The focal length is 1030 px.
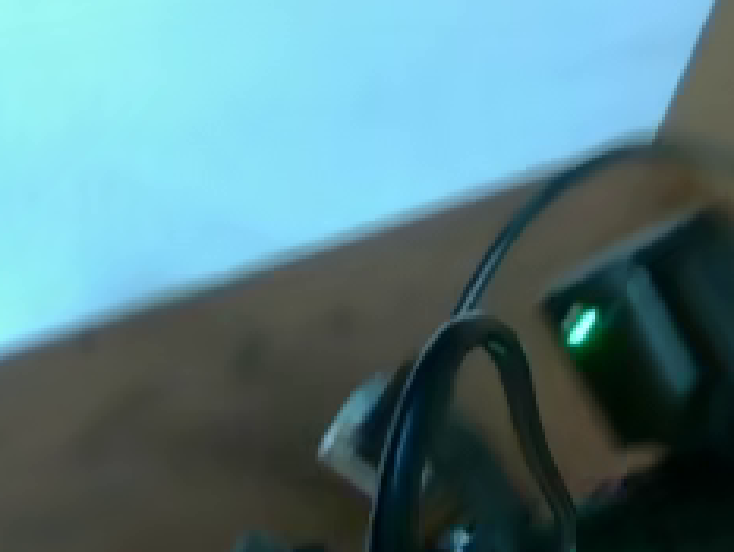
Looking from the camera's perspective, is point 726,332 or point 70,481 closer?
point 726,332

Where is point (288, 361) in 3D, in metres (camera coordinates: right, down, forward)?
(-0.059, 0.064, 0.778)

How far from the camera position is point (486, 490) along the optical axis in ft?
1.309

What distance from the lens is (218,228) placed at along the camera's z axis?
30.96 inches

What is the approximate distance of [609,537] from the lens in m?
0.343

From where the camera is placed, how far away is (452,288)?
2.858ft

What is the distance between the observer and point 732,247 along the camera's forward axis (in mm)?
318

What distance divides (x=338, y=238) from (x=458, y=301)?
0.116 meters

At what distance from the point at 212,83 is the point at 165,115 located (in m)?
0.038

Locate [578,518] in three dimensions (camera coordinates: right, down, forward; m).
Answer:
(0.074, 0.084, 0.359)

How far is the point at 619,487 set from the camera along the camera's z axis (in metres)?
0.357

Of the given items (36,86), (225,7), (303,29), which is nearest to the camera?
(36,86)

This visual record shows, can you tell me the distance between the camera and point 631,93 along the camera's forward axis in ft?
3.349

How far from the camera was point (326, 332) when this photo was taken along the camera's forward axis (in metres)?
0.807

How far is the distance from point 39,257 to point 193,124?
137 millimetres

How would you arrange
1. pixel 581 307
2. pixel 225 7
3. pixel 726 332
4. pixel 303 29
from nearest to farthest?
pixel 726 332
pixel 581 307
pixel 225 7
pixel 303 29

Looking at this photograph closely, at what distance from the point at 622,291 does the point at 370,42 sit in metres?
0.475

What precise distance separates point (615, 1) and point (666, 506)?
0.663m

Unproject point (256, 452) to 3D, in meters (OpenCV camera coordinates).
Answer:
(-0.076, 0.121, 0.712)

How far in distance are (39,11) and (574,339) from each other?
39.2 centimetres

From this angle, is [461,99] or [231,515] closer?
[231,515]

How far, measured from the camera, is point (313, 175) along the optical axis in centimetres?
81.1

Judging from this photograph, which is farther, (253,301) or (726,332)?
(253,301)
